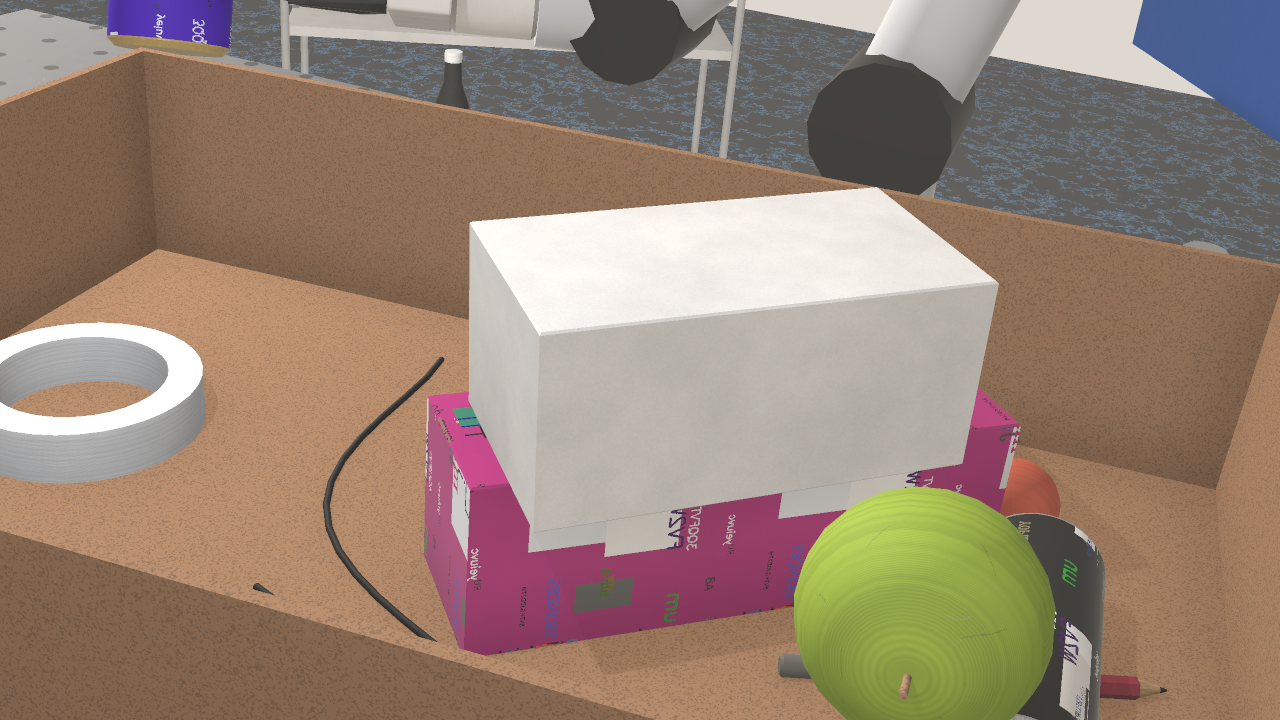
does the spot at (961, 475) sit further than 40 cm away from the lens
(yes/no) -> Yes
Is the spot at (321, 565) farther from the camera than the box @ (719, 351), or is it the other way around? Use a full sentence. -> Looking at the spot at (321, 565) and the box @ (719, 351), the one further back is the spot at (321, 565).
Is it the spot at (561, 84) or the spot at (149, 642) that's closer to the camera? Use a full sentence. -> In this photo, of the spot at (561, 84) and the spot at (149, 642), the one closer to the camera is the spot at (149, 642).
